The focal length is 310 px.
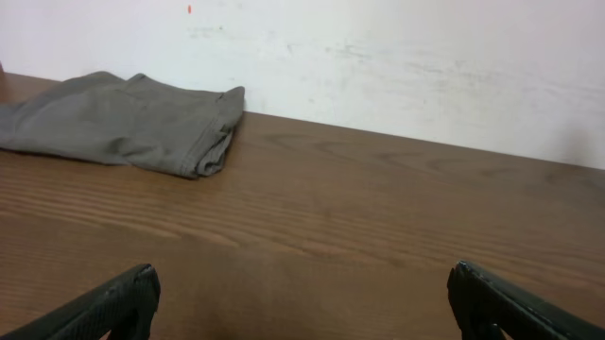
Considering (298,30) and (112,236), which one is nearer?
(112,236)

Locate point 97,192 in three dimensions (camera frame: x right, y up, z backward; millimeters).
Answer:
(-234, -24, -344)

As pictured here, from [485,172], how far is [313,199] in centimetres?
35.2

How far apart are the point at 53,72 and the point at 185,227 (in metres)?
0.487

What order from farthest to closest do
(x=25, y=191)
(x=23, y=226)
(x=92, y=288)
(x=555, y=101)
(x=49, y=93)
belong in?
(x=555, y=101), (x=49, y=93), (x=25, y=191), (x=23, y=226), (x=92, y=288)

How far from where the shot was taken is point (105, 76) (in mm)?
538

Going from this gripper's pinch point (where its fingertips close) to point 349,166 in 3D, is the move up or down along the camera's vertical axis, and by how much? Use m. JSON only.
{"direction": "up", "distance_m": 0.040}

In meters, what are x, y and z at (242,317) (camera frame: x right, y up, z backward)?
(-0.051, -0.121, -0.251)

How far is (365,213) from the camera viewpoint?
1.291 feet

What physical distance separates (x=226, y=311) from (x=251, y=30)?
0.446 m

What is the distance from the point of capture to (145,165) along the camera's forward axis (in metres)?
0.385

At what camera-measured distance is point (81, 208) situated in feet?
1.051

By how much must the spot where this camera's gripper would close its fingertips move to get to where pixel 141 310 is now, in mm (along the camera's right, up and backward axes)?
(-45, -6, 9)

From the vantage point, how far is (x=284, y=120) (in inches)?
23.23

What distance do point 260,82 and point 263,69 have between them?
0.025 metres

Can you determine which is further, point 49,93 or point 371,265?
point 49,93

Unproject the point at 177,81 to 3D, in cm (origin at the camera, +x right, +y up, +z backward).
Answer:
(-23.7, 16.7, -57.1)

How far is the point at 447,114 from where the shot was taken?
1.944ft

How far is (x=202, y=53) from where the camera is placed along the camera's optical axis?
54.3cm

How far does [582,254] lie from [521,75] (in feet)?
1.058

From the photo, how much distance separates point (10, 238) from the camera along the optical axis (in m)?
0.276

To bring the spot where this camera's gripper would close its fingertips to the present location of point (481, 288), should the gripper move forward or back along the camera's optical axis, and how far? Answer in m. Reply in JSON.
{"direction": "back", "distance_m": 0.017}

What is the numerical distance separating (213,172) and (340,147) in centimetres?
23.1

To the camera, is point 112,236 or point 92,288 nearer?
point 92,288

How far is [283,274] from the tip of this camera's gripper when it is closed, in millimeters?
210

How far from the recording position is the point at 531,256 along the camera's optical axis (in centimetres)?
37.7

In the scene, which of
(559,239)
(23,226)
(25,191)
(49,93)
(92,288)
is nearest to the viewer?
(92,288)
